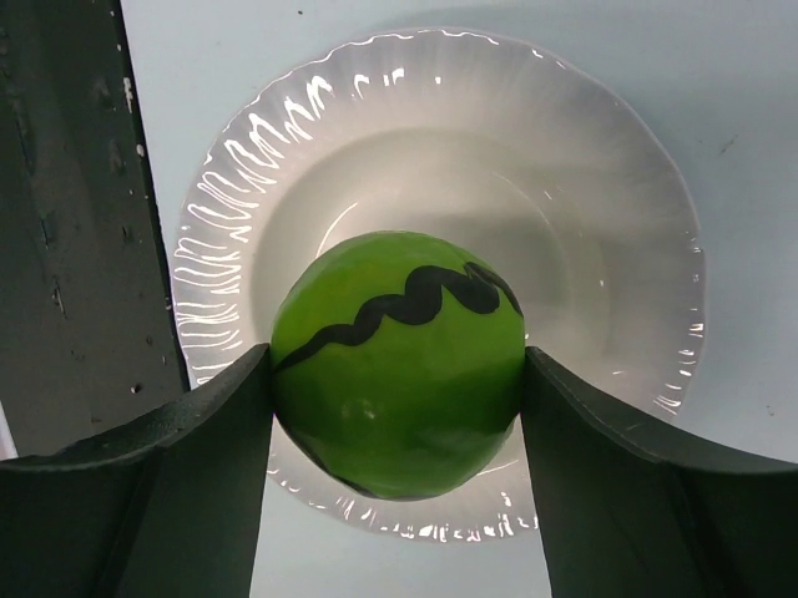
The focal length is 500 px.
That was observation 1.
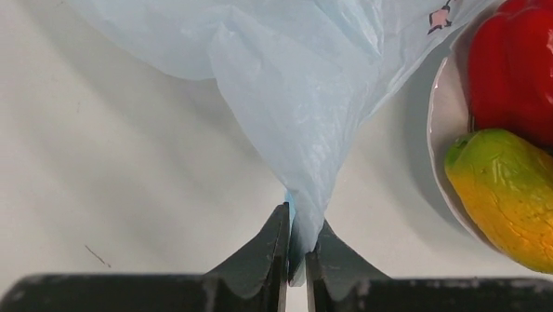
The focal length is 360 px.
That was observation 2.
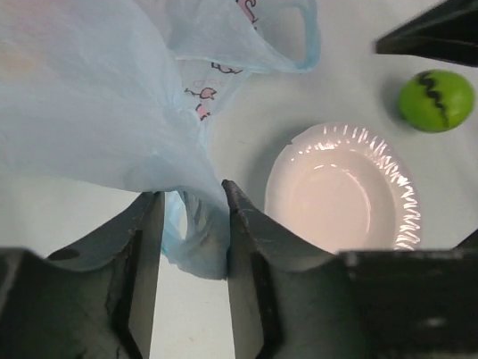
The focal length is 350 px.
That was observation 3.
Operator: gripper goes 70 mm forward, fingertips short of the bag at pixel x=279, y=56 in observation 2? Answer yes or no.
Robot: No.
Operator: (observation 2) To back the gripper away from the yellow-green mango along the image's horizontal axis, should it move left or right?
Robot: Left.
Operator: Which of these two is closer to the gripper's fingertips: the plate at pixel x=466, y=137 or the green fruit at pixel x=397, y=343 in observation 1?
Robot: The green fruit.
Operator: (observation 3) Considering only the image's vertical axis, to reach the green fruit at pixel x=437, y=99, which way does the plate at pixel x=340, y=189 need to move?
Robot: Up.
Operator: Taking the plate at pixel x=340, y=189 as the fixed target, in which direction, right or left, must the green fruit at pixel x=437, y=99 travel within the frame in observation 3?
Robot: Left.
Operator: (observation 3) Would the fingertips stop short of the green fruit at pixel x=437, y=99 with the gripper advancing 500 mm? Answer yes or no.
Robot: No.
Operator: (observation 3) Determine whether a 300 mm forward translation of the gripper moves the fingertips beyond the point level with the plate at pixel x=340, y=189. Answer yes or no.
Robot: Yes.
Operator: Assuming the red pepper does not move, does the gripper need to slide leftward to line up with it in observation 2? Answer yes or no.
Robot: No.
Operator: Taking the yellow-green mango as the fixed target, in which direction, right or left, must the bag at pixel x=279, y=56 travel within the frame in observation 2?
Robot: Right.
